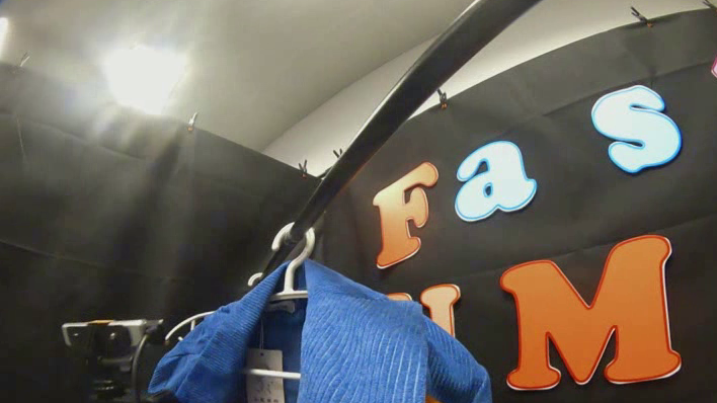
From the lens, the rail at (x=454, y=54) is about 0.14 metres away.
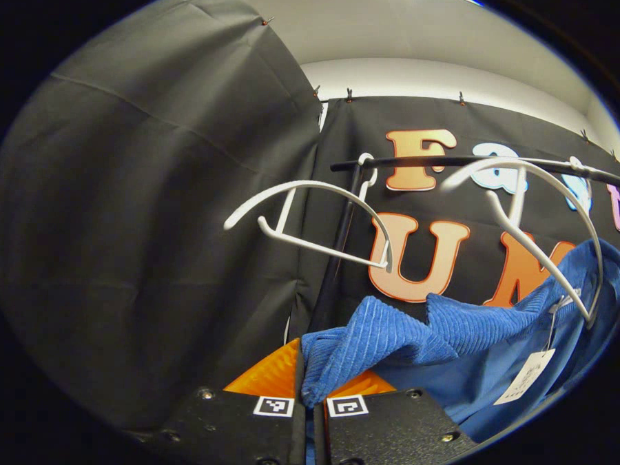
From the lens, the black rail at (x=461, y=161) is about 0.22 metres away.
